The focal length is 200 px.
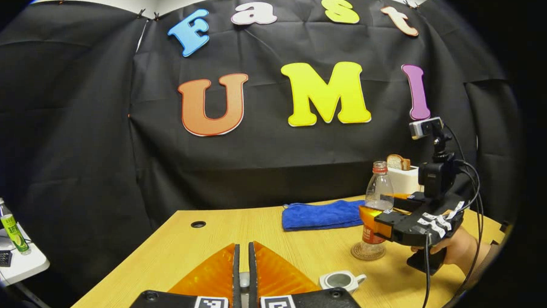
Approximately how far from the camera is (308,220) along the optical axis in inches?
21.05

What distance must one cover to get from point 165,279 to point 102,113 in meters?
0.717

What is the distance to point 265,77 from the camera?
2.388 feet

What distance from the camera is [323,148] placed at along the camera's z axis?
0.707 m

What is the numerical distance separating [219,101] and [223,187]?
0.390 metres

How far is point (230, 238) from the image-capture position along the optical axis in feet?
1.562

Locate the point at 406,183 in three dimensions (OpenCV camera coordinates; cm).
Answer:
(44.5, 10.1, 52.0)

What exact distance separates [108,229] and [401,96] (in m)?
1.374

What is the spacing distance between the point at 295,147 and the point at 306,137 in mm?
57

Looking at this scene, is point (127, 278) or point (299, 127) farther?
point (299, 127)

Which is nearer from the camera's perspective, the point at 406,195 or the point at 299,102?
the point at 406,195

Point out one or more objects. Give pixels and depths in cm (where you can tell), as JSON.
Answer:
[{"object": "white teapot", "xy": [340, 279], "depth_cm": 23.5}, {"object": "blue cloth", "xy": [322, 214], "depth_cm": 56.7}, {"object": "green bottle", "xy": [7, 225]}]

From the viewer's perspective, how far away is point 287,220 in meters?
0.550

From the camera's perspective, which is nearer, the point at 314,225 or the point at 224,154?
the point at 314,225

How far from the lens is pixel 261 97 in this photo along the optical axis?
722 mm

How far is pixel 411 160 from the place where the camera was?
72.9 centimetres

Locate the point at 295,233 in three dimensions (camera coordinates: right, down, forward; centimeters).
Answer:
(7.0, 25.5, 50.8)

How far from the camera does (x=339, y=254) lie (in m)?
0.383
